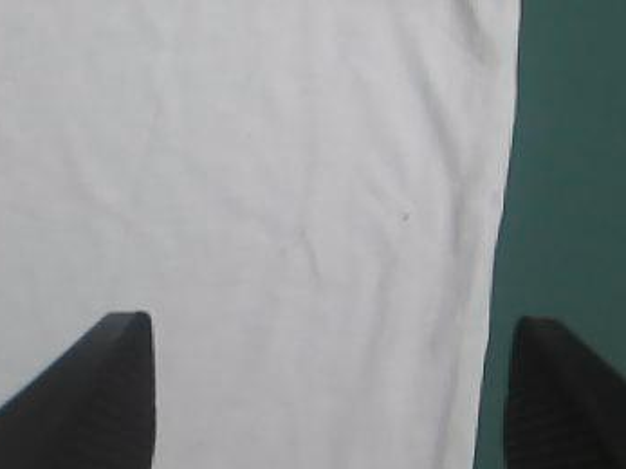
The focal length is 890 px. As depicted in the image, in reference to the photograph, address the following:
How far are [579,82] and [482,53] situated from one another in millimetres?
43

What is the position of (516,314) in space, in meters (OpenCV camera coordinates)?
(0.082, 0.032, 0.365)

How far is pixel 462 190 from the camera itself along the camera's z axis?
0.372 metres

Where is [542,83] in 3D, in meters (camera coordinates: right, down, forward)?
(0.099, -0.065, 0.379)

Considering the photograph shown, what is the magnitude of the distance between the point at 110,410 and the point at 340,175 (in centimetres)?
27.8

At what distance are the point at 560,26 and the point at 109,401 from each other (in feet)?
1.080

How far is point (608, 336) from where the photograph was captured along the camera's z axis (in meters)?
0.363

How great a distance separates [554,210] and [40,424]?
12.18 inches

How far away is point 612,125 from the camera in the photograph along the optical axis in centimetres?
37.6

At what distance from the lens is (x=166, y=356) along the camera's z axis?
14.24 inches

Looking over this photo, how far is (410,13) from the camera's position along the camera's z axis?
1.263ft

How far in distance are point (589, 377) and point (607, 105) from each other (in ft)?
0.983

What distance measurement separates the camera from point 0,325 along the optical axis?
1.192 ft

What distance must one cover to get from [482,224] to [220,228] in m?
0.108

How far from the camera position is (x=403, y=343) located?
0.364 m

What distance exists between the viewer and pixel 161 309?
1.197 feet

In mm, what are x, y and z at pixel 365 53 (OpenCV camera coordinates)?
(23, -79, 383)

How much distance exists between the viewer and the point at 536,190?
1.222 feet
